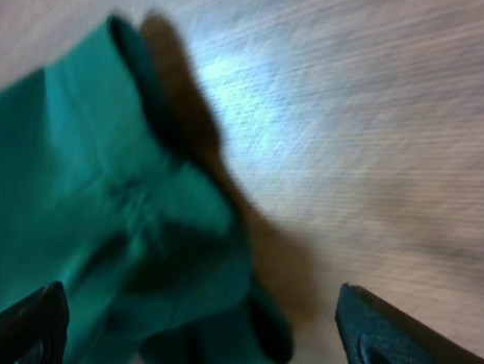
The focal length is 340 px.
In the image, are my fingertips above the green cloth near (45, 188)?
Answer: no
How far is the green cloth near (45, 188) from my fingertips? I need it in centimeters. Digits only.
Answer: 14.1
